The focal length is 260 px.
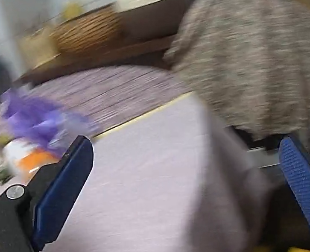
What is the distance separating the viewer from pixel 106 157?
39.7 centimetres

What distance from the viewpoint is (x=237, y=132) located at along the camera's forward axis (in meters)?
0.980

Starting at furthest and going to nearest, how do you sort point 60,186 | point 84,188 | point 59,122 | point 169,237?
point 59,122
point 84,188
point 169,237
point 60,186

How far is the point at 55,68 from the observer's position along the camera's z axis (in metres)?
1.023

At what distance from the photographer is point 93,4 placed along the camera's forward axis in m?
1.264

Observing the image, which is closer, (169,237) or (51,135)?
(169,237)

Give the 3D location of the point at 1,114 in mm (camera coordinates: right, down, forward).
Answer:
(-483, -11, 725)

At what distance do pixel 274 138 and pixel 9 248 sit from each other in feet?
3.504

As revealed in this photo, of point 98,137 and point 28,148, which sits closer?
point 28,148

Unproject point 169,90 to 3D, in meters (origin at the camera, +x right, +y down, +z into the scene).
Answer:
(0.028, -0.067, 0.506)

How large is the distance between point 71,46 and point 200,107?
2.442 ft

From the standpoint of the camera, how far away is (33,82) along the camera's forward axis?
110.4 centimetres

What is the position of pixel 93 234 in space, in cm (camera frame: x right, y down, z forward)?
(-7.2, 12.8, 28.1)

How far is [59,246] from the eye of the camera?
0.908ft

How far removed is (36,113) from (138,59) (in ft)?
1.896

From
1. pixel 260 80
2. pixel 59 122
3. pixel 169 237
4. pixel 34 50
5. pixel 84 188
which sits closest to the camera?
pixel 169 237

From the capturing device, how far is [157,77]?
0.576m

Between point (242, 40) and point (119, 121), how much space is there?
0.515m

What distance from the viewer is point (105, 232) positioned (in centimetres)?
28.0

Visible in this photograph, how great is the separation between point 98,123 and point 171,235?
0.959 ft

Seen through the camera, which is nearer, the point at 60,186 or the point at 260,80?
the point at 60,186

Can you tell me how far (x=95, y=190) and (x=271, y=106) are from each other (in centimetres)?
72.0

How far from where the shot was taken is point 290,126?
0.906 metres
